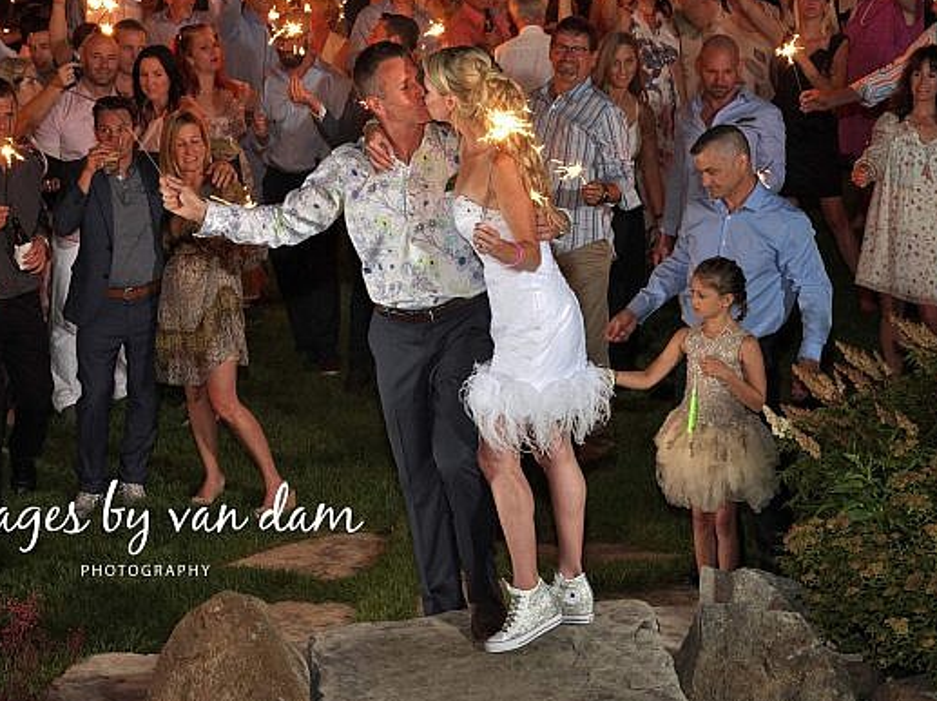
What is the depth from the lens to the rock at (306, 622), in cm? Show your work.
Edge pixels: (270, 614), (355, 614)
Real size across the line of sight ≈ 33.1 cm
Size in the image = 355 - 270 = 85 px
Focal length ≈ 1860 px
Depth = focal length × real size / size in the image = 1860 × 33.1 / 85 = 724.3 cm
